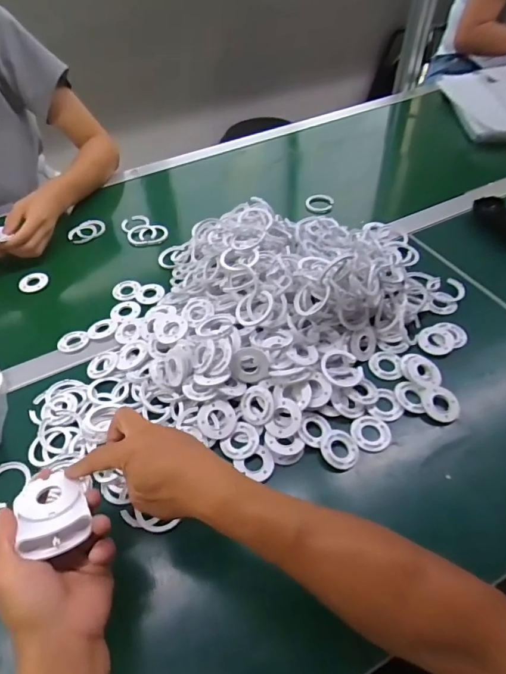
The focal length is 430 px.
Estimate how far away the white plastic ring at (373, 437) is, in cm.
50.2
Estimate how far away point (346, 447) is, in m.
0.478
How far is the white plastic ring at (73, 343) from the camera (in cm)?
61.9
